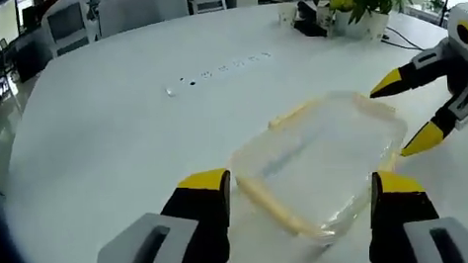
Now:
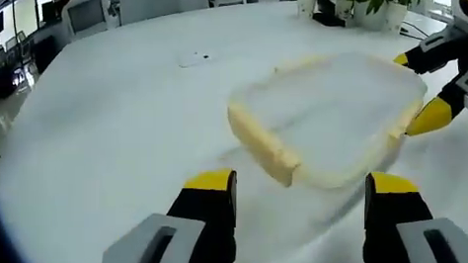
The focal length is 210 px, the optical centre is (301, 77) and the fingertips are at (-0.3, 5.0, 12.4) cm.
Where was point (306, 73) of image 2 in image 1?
[298, 124]
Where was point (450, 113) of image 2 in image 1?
[441, 136]
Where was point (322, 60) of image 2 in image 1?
[311, 105]
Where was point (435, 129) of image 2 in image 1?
[427, 148]
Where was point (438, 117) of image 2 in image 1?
[430, 141]
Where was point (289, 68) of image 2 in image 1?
[281, 119]
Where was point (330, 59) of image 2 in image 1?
[318, 103]
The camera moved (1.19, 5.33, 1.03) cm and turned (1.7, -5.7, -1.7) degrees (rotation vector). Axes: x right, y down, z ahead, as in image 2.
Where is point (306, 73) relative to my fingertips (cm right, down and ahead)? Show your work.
Same point in image 1: (298, 124)
Lens distortion: small
Corrected for the turn = (298, 124) rotated by (-1.7, 5.7, 1.7) degrees = (317, 131)
Parallax in y = 131 - 73 = 58 px
Pixels from centre = 131 - 77 = 54 px
Depth = (focal length * move down - pixels from centre * move ahead) / parallax = (210 * 5.33 - 54 * 1.03) / 58 = (1119.3 - 55.62) / 58 = 1063.68 / 58 = 18.3 cm
Right of the camera = (x - centre x) * depth / focal length = (306 - 301) * 18.3 / 210 = 0.4 cm
Down from the camera = (y - centre y) * depth / focal length = (73 - 77) * 18.3 / 210 = -0.3 cm
Offset = (right, down, depth) - fingertips = (0.4, -0.3, 18.3) - (-0.3, 5.0, 12.4) = (0.7, -5.3, 5.9) cm
Between the fingers? no
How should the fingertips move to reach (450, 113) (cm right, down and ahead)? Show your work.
Same point in image 1: (441, 136)
Lens distortion: too large to triangulate
Estimated depth ≈ 15.4 cm
Right of the camera ≈ 13.7 cm
Down from the camera ≈ 3.3 cm
Offset = (right, down, depth) - fingertips = (13.7, 3.3, 15.4) - (-0.3, 5.0, 12.4) = (14.0, -1.7, 3.0) cm
Between the fingers? no
